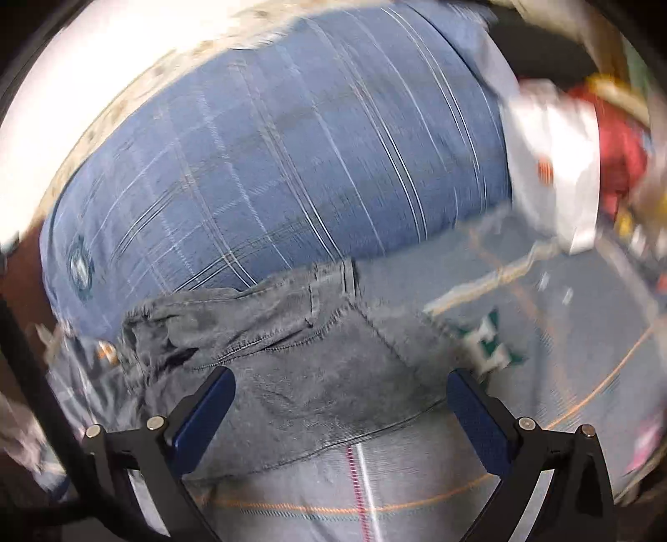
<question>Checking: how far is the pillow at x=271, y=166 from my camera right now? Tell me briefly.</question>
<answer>The camera is 346 millimeters from the pillow at x=271, y=166.</answer>
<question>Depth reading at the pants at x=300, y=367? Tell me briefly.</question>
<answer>The pants at x=300, y=367 sits about 314 millimeters away.</answer>
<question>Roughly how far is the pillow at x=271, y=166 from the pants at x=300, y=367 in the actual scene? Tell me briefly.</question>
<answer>Best guess: 293 millimeters.</answer>
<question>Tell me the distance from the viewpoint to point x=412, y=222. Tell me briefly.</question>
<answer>408 millimeters, roughly.</answer>
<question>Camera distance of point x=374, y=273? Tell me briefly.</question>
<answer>About 403 millimeters.</answer>
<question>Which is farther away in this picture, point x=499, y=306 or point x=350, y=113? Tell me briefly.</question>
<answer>Point x=350, y=113 is the farther one.</answer>
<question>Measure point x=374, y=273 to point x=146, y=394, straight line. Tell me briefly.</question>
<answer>I'd say 472 millimeters.</answer>
